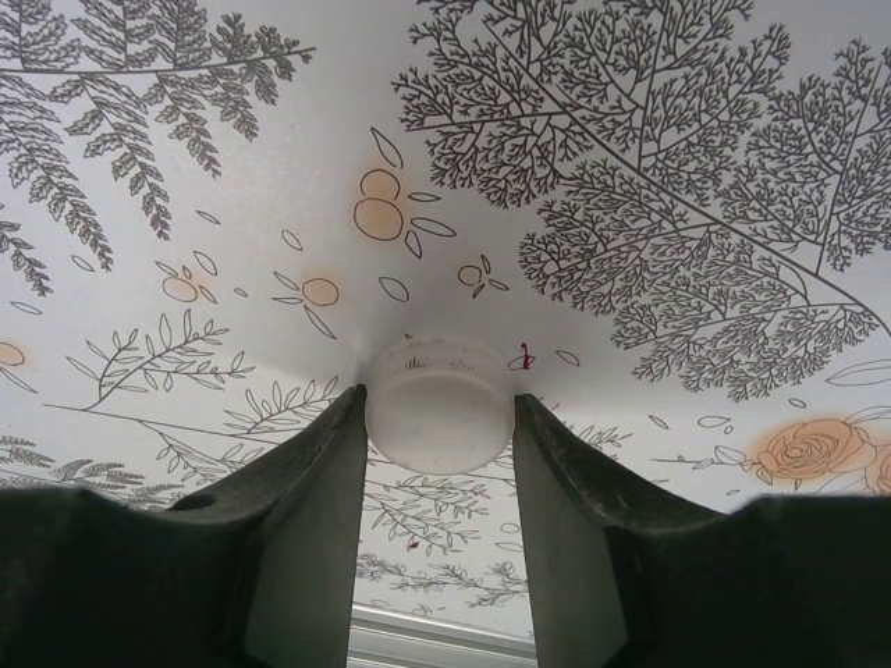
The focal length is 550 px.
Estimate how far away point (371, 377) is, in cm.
14.5
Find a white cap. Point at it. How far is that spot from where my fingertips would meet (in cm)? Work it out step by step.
Where the fingertips would meet: at (441, 402), depth ≈ 14.9 cm
White cap: at (437, 420), depth ≈ 13.8 cm
Ahead = object depth − fingertip depth = 13.8 − 14.9 = -1.1 cm
Right of the fingertips ≈ -0.1 cm
Down from the fingertips ≈ 0.3 cm
Total distance = √(ahead² + right² + down²) = √((-1.1)² + (-0.1)² + 0.3²) = 1.1 cm
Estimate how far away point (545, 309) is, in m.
0.132
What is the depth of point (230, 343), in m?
0.140
